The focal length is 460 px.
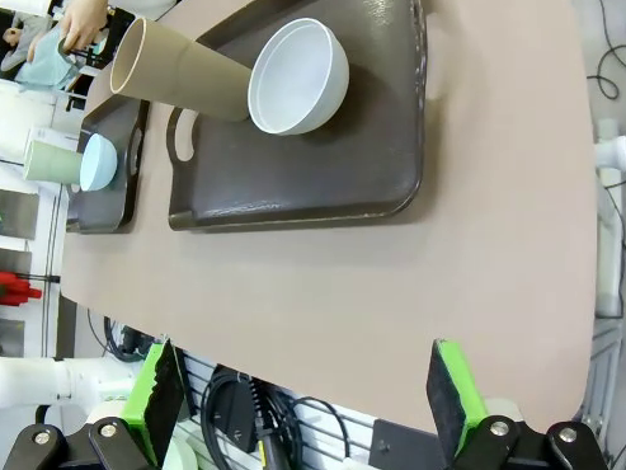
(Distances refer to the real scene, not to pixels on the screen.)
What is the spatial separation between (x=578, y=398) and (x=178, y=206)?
0.558 m

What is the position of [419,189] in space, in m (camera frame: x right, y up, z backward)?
(0.090, 0.038, -0.383)

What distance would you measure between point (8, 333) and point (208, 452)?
3.393 metres

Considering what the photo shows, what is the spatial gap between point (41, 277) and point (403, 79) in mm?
3883

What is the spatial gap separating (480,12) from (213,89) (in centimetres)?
28.4

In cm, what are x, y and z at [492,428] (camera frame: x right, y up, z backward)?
(4.3, -4.5, -9.7)

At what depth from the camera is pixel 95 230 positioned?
0.904 m

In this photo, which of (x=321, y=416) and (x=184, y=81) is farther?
(x=321, y=416)

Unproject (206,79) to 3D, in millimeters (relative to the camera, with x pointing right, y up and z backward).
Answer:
(-111, 164, -461)

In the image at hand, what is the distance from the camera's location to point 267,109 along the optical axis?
17.93 inches

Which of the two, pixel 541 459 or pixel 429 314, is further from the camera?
pixel 429 314

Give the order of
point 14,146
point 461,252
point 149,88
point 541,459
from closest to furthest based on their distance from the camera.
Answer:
point 541,459 < point 461,252 < point 149,88 < point 14,146

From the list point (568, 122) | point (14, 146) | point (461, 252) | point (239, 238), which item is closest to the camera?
point (568, 122)

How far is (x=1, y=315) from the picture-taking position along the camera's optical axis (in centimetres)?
315.8

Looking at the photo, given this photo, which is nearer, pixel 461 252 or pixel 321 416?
pixel 461 252

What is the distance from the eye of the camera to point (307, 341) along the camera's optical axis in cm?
47.9

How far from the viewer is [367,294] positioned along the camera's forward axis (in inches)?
16.59

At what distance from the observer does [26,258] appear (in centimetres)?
337.5

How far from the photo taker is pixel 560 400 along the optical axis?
0.875ft

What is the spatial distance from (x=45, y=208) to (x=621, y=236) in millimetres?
3893

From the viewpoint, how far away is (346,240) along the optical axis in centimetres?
44.7

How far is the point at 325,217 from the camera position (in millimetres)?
446

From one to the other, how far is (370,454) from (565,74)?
1.611 feet
